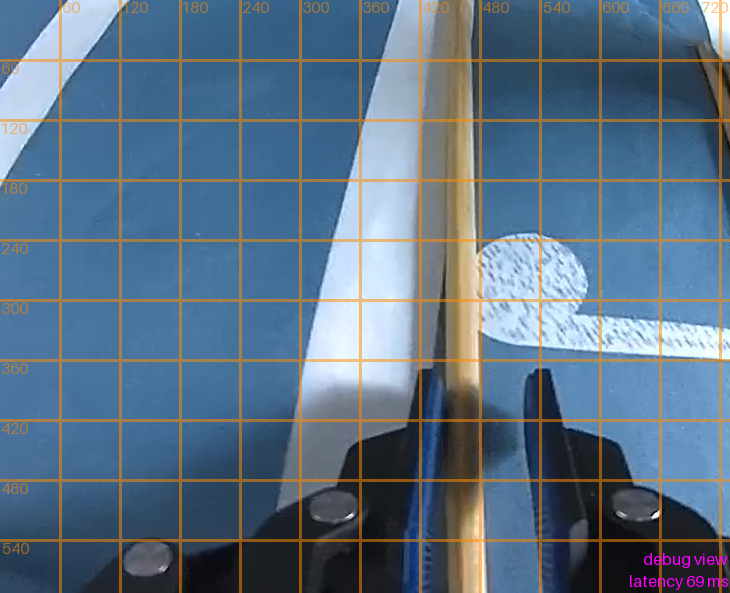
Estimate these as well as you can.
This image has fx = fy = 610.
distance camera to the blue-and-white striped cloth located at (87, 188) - 158 mm.
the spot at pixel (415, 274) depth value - 148 mm.
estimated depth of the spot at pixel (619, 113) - 181 mm.
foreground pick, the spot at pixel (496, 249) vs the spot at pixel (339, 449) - The spot at pixel (339, 449).
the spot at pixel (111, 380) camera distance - 132 mm.
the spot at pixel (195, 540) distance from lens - 116 mm.
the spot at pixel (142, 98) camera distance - 176 mm.
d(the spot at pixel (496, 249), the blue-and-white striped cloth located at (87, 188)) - 114 mm.
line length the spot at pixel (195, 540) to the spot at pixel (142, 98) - 130 mm.
